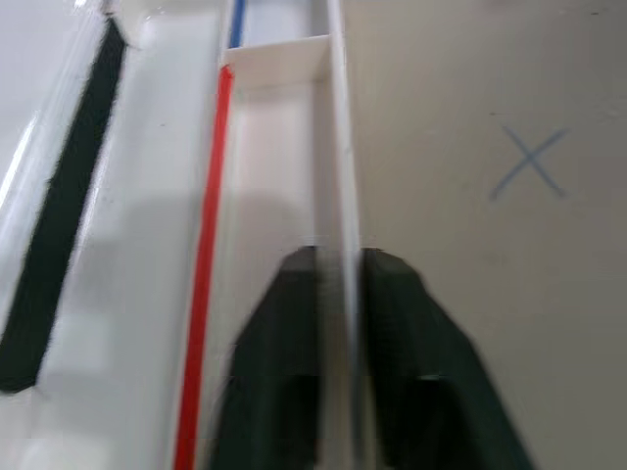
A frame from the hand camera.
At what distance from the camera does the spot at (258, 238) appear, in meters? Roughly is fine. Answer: Looks like 0.11 meters.
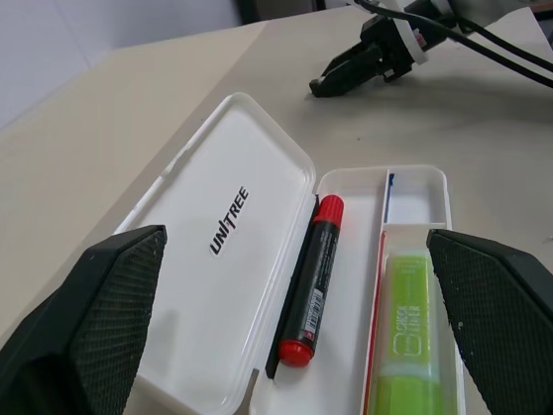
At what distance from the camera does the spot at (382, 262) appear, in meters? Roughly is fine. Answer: Looks like 0.22 meters.
